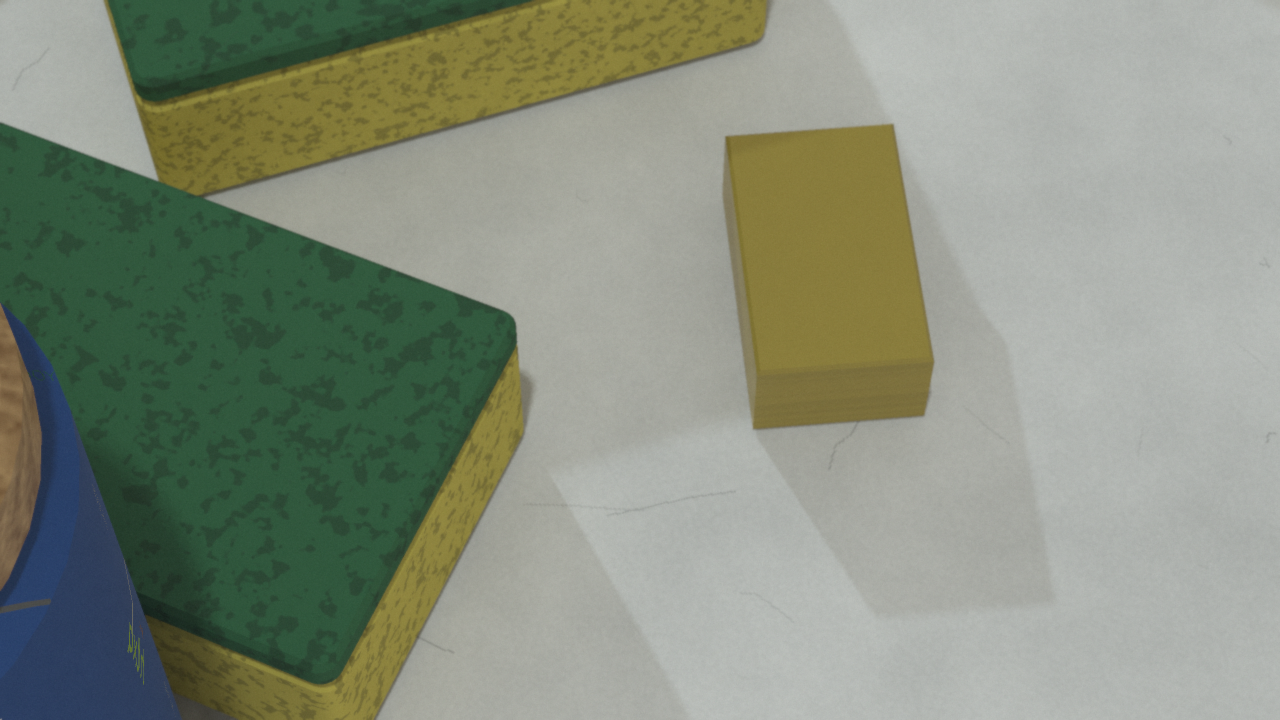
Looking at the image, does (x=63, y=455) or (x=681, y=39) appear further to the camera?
(x=681, y=39)

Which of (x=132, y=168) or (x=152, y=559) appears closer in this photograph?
(x=152, y=559)

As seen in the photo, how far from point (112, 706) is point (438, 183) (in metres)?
0.17

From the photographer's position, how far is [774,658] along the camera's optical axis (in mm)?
437

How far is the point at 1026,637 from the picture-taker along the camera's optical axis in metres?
0.44

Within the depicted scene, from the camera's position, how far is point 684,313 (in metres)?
0.47

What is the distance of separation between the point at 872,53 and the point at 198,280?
0.14m

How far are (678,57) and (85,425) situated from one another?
13.6cm

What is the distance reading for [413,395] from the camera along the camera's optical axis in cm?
42.1

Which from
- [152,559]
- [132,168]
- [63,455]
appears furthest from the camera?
[132,168]

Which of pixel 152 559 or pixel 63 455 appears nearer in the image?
pixel 63 455

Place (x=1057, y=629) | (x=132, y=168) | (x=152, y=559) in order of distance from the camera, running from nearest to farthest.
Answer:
(x=152, y=559) < (x=1057, y=629) < (x=132, y=168)

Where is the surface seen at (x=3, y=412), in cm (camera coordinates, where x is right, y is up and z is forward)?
(-7.0, -0.6, 29.8)

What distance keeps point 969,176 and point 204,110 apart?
0.14m

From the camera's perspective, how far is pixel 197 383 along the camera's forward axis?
422mm

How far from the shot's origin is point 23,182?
1.446ft

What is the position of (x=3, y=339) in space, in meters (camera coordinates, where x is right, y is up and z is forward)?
(-0.071, 0.002, 0.304)

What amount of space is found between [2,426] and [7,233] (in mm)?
145

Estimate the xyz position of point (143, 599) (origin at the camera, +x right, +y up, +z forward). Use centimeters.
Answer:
(-7.4, -3.6, 40.3)

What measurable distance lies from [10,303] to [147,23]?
0.06 m

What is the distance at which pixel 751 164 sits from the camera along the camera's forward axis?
1.519 ft

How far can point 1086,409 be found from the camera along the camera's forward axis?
461 mm

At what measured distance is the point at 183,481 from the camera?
16.25 inches
